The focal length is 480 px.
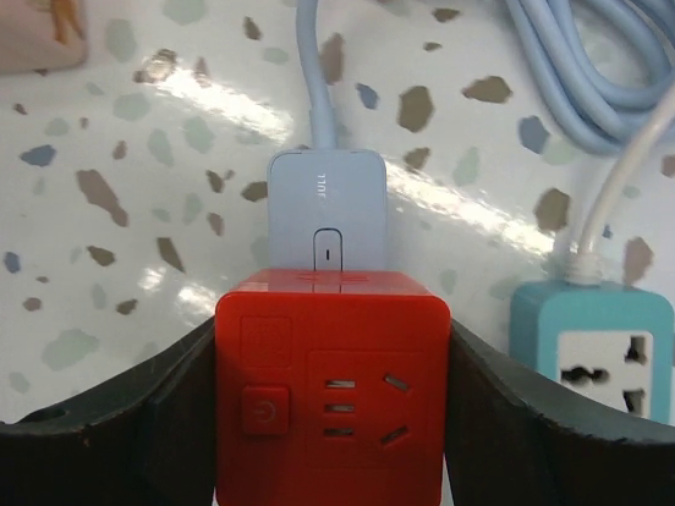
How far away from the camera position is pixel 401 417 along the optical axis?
4.63 inches

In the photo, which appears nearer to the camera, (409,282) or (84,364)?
(409,282)

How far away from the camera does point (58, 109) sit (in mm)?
209

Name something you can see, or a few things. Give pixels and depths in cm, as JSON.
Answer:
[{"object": "light blue plug", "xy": [328, 207], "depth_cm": 17.3}, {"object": "teal socket block", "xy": [593, 353], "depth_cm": 17.2}, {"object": "red cube socket", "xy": [330, 396], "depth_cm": 11.8}]

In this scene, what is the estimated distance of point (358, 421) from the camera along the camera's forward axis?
0.386 ft

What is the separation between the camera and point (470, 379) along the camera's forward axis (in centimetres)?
10.6

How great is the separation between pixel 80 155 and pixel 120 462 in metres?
0.177

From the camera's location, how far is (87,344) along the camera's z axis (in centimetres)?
21.3

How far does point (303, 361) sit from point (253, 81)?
5.28 inches

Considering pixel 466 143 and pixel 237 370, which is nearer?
pixel 237 370

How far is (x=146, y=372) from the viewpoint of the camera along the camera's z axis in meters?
0.097

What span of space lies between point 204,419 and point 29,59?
6.58 inches

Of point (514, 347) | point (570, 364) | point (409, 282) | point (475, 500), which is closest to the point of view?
point (475, 500)

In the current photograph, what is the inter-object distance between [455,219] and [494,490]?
129mm

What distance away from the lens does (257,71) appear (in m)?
0.204

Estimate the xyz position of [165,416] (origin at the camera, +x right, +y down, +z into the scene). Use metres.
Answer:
(-0.032, 0.030, 0.087)

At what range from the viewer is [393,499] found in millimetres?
118

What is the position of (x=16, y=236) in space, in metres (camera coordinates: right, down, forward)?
(-0.143, -0.007, 0.213)
